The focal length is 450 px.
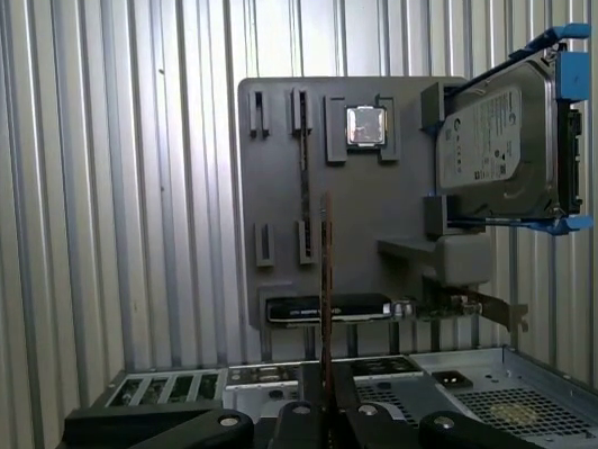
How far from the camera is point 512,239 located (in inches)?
16.42

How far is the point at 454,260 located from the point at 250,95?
21.1 centimetres

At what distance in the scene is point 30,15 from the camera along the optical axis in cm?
36.5

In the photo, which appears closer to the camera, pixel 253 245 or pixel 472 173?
pixel 472 173

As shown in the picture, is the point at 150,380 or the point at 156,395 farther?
the point at 150,380

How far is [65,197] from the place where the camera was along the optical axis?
14.50 inches

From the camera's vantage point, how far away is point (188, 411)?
251 millimetres

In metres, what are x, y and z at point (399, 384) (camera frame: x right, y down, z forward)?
(0.076, 0.121, 0.332)

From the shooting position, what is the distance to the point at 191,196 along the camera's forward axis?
38.0cm

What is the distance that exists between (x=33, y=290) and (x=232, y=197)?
0.185 meters

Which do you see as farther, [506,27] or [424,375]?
[506,27]

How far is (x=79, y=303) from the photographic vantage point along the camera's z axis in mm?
370

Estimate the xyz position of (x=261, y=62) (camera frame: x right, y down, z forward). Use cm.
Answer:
(-3.3, -13.9, 38.6)

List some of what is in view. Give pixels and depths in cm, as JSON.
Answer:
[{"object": "gray parts tray", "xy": [282, 190], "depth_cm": 38.2}, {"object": "square silver processor chip", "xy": [365, 124], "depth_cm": 37.8}, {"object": "hard drive", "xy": [495, 152], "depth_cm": 30.6}, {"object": "dark expansion card", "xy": [361, 307], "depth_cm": 32.0}, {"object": "computer case", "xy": [472, 388], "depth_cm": 35.1}]

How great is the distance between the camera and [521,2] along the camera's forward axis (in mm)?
413

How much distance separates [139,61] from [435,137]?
260 millimetres

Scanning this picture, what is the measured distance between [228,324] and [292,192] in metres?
0.127

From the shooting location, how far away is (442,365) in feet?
1.310
